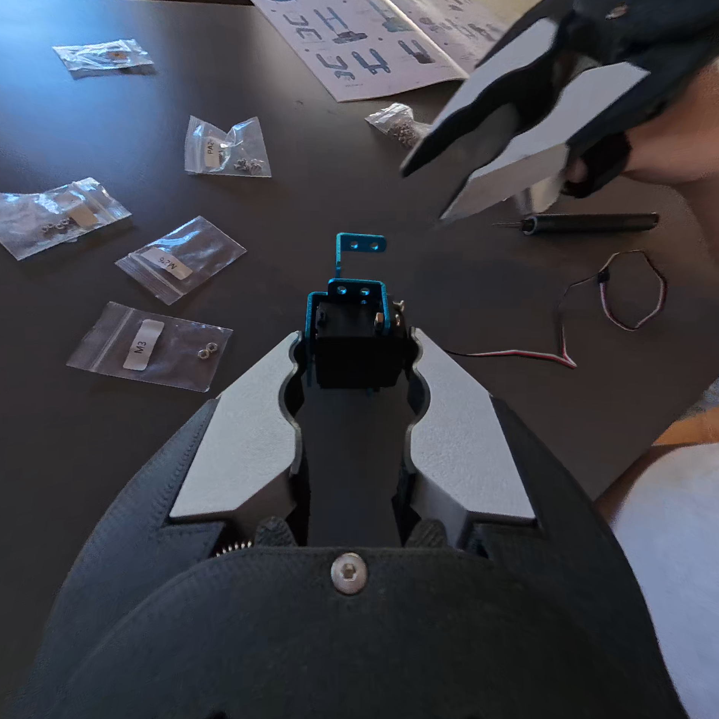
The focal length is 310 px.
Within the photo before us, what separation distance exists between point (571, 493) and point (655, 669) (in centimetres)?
2.8

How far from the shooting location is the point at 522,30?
0.172 meters

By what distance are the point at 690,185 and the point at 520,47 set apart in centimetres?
15.7

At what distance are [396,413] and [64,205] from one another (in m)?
0.233

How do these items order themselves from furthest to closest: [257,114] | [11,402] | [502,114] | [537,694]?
1. [257,114]
2. [502,114]
3. [11,402]
4. [537,694]

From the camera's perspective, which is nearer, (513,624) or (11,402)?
(513,624)

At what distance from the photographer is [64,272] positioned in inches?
6.62

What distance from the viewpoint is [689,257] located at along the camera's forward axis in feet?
1.004

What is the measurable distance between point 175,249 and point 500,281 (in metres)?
0.228

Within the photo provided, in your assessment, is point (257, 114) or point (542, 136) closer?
point (542, 136)

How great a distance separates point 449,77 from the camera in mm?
348

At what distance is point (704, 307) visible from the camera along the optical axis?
0.275 m

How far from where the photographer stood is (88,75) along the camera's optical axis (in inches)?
9.55

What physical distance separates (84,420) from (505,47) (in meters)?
0.295

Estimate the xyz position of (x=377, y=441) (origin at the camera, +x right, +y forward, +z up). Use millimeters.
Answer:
(10, 164, -44)

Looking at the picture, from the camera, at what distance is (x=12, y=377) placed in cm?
14.1

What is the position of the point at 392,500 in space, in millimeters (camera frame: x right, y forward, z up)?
(16, 152, -71)

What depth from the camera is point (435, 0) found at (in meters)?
0.486

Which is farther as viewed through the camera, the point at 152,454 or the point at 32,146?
the point at 32,146

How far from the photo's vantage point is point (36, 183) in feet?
0.622

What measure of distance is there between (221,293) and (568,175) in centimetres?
21.7

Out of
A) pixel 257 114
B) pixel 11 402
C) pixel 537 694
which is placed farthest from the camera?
pixel 257 114

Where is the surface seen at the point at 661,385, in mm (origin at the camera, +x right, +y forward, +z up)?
(221, 223, -20)
